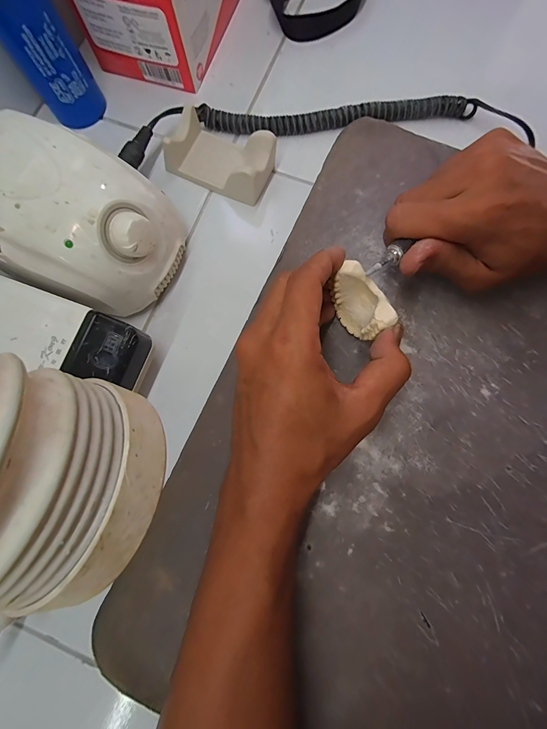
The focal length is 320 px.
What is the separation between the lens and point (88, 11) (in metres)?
0.262

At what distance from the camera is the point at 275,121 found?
0.922 feet

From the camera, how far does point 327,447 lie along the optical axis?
0.584 ft

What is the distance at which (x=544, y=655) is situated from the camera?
0.206m

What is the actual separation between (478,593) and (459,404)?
129mm

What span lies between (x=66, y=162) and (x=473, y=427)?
334mm

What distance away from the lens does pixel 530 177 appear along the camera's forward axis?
19.1cm

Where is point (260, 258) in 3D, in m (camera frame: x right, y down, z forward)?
(-0.011, -0.090, 0.268)

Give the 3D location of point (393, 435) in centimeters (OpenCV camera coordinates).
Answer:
(9.0, 5.4, 23.7)

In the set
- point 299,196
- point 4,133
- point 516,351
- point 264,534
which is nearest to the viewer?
point 264,534

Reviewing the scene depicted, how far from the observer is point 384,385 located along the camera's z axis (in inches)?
7.20

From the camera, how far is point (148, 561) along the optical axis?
22.7 centimetres

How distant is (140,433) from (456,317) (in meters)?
0.252

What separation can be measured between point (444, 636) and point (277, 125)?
1.376 ft

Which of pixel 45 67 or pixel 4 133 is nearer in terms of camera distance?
pixel 4 133

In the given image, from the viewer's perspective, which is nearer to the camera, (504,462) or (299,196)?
(504,462)

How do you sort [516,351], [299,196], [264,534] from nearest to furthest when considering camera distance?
[264,534]
[516,351]
[299,196]

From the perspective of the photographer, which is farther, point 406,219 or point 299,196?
point 299,196

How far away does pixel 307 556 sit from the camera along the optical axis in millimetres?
223

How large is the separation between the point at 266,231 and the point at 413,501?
0.245m

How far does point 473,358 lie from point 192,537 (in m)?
0.254

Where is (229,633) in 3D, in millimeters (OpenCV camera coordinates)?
(-24, 146, 171)

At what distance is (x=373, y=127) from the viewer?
11.11 inches
